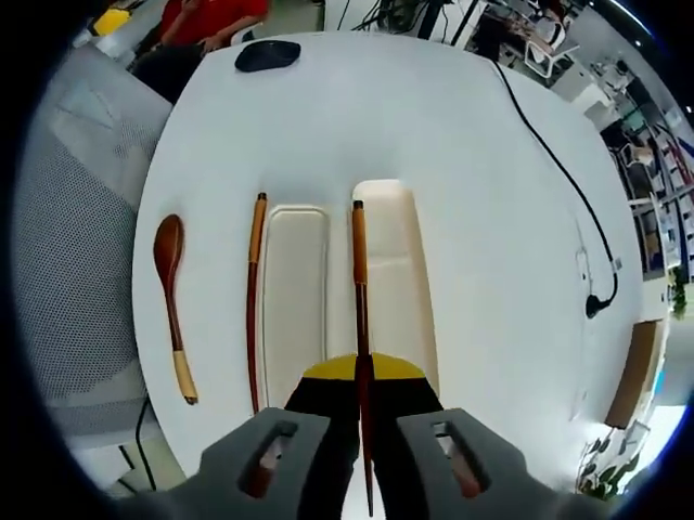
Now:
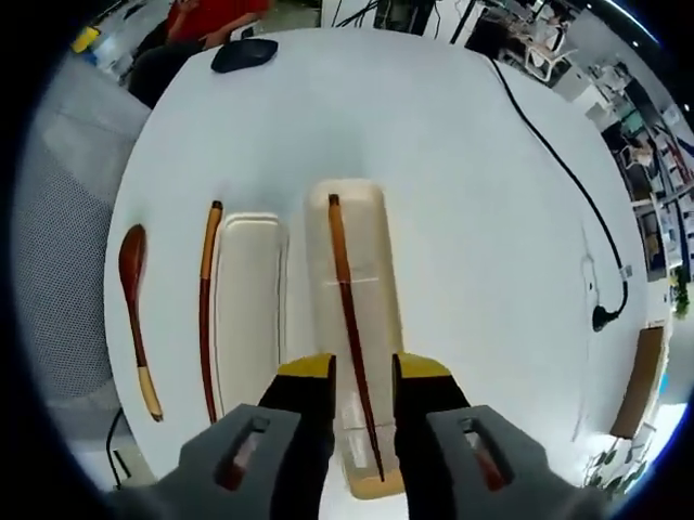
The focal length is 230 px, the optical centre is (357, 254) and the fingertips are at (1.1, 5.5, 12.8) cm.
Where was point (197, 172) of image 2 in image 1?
[234, 166]
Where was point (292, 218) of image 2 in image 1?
[335, 210]
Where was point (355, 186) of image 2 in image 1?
[385, 187]
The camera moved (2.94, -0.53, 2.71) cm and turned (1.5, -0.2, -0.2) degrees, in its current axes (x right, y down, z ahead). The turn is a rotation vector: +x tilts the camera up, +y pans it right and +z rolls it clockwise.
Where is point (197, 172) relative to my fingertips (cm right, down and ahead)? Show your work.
Same point in image 1: (234, 166)
Lens distortion: too large to triangulate
Depth by eye: about 16.5 cm
Right of the camera: about -14.8 cm
Down from the camera: about -7.6 cm
Offset = (right, down, depth) - fingertips = (-14.8, -7.6, 16.5) - (1.1, 5.5, 12.8) = (-15.9, -13.1, 3.7) cm
Is that point where the fingertips would close? no
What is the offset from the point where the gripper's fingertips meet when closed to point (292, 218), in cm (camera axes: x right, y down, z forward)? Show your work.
Same point in image 1: (335, 210)
Lens distortion: small
Without the rotation = (335, 210) rotated by (-1.5, 0.2, 0.2) degrees = (336, 216)
Parallax in x = 336 - 292 = 44 px
Pixels from centre = 336 - 357 = -21 px
Depth = (focal length * move right - pixels from centre * move ahead) / parallax = (230 * 2.94 - (-21) * 2.71) / 44 = (676.2 - (-56.91)) / 44 = 733.11 / 44 = 16.7 cm
Right of the camera: about -5.0 cm
Down from the camera: about -2.7 cm
Offset = (right, down, depth) - fingertips = (-5.0, -2.7, 16.7) - (1.1, 5.5, 12.8) = (-6.1, -8.2, 3.9) cm
Is that point where the fingertips would close? no
